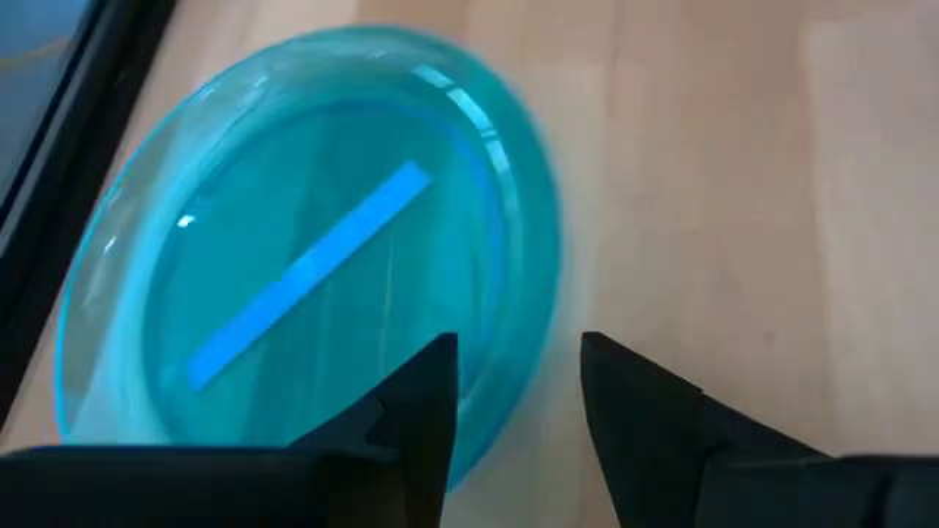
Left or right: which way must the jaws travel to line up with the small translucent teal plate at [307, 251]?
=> left
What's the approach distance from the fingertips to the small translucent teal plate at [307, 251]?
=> about 4.0 centimeters
